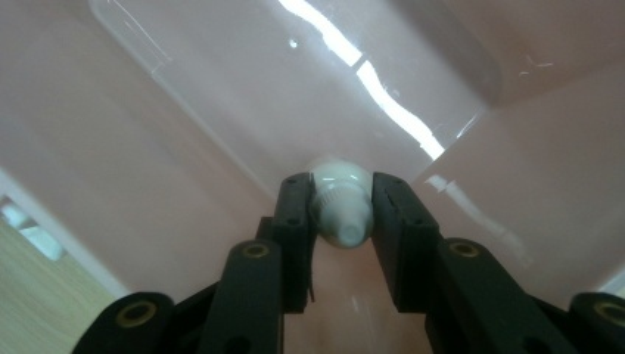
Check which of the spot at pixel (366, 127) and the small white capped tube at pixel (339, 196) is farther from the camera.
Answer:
spot at pixel (366, 127)
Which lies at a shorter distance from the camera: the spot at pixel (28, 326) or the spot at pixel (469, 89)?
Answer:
spot at pixel (469, 89)
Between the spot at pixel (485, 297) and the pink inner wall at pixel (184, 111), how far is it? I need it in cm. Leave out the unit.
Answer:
17.1
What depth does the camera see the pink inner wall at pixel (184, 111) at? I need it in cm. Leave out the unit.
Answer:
18.0
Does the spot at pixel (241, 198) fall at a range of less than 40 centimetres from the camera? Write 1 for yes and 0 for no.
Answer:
1
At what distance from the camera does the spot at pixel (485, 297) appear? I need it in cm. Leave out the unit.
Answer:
5.4
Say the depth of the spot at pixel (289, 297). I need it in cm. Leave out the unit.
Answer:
7.6
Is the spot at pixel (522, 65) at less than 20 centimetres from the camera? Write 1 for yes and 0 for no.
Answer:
1
